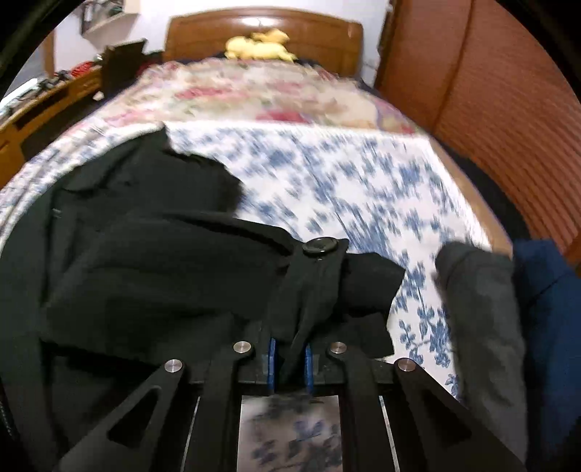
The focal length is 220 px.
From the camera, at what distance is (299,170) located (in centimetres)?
26.7

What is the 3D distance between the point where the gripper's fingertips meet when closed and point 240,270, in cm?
4.2

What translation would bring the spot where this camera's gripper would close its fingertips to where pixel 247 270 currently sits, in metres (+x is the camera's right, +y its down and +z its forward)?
(-0.026, -0.021, 0.020)

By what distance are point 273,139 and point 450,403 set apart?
34.4 cm

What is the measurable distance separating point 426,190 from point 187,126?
15.64 inches

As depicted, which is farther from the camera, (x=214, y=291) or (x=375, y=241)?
(x=375, y=241)

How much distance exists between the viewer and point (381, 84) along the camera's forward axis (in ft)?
3.388

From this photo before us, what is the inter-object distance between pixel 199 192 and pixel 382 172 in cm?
23.0

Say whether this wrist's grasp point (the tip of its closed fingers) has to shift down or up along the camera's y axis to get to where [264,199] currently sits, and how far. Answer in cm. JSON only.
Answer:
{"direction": "up", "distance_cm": 8.4}

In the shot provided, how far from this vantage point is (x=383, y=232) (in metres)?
0.215

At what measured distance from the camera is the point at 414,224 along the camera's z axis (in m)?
0.228

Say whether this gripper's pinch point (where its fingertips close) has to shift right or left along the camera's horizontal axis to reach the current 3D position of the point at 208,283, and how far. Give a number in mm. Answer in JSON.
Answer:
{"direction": "left", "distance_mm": 53}

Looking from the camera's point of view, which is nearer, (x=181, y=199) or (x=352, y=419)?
(x=352, y=419)

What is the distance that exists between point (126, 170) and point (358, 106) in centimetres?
54.0

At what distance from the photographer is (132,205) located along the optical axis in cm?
18.7

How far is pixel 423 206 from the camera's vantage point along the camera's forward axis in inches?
9.76

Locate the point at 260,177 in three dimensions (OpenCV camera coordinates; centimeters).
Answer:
(-2.9, -7.8, 25.3)

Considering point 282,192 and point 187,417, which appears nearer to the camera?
point 187,417

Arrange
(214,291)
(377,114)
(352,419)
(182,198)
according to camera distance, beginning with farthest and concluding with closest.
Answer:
1. (377,114)
2. (182,198)
3. (214,291)
4. (352,419)

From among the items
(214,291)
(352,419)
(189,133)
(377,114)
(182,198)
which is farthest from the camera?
(377,114)

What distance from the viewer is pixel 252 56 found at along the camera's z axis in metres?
0.971

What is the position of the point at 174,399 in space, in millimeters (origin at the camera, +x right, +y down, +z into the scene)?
(-32, 43, 49)

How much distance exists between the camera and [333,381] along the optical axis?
65mm

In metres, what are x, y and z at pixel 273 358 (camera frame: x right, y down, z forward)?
(-0.005, 0.040, 0.075)

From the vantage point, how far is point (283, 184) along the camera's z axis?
247mm

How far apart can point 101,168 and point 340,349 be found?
0.311 metres

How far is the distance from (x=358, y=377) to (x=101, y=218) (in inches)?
9.64
